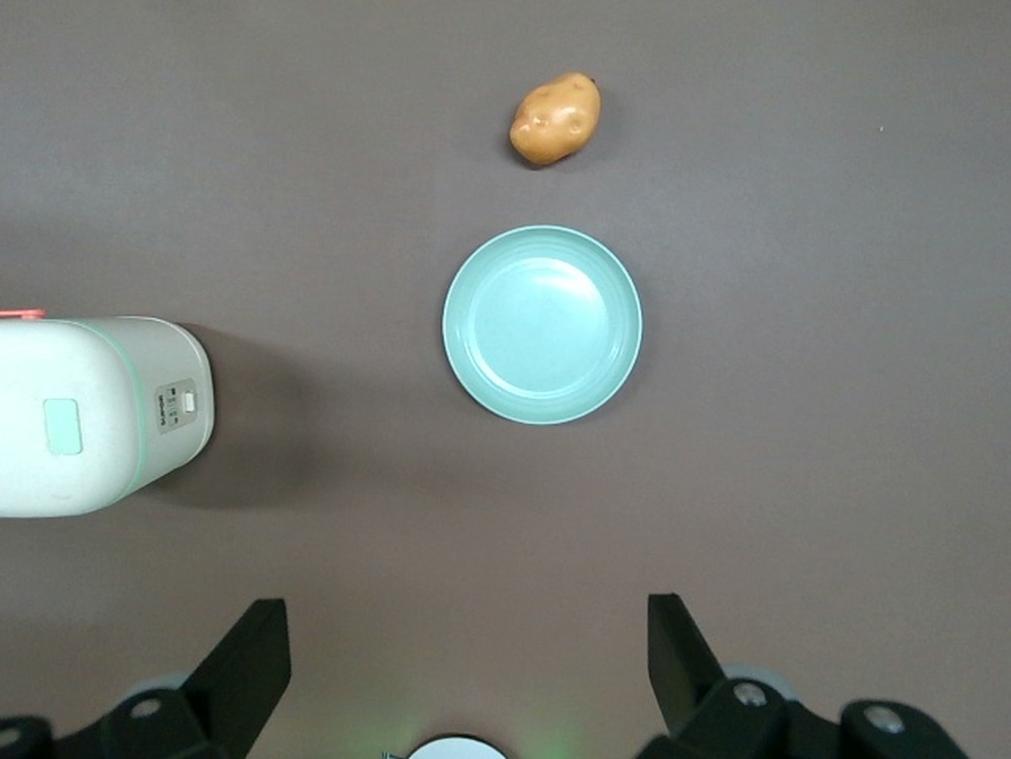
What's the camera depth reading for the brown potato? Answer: About 21.7 inches
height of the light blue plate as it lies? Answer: About 0.8 inches
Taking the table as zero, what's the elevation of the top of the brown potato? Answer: About 2.1 inches
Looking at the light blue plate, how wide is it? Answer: About 7.8 inches
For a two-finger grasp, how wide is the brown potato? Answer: About 3.5 inches
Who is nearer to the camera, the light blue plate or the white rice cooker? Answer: The white rice cooker
